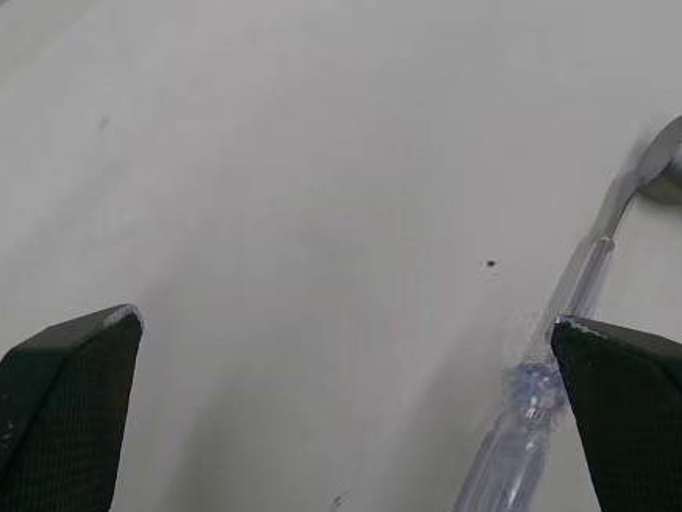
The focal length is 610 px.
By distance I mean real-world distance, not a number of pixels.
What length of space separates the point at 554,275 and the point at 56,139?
126 mm

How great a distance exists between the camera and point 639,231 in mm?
161

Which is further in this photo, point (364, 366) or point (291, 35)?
point (291, 35)

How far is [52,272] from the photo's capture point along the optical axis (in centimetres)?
13.2

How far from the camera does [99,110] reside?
15.1cm

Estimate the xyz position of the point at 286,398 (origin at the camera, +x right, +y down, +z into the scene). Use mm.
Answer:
(-12, 31, 129)

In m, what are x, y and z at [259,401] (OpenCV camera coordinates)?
(-0.017, 0.031, 0.127)

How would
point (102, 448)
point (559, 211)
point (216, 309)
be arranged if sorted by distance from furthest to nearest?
point (559, 211), point (216, 309), point (102, 448)

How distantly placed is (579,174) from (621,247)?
22 mm

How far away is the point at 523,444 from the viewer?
132mm

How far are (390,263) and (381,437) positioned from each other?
4.1 cm

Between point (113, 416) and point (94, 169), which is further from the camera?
point (94, 169)

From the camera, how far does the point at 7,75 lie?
15.1cm

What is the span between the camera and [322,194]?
0.497 ft

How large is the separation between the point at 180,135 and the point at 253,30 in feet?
0.128

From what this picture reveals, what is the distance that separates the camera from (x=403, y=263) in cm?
14.7

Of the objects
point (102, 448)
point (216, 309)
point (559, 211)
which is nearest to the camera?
point (102, 448)

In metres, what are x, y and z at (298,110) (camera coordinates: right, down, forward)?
(-0.011, -0.038, 0.161)

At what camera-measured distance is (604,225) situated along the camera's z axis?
0.160m

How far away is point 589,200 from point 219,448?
112 mm

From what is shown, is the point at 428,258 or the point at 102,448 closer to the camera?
the point at 102,448

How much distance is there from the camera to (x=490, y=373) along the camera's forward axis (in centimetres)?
13.8
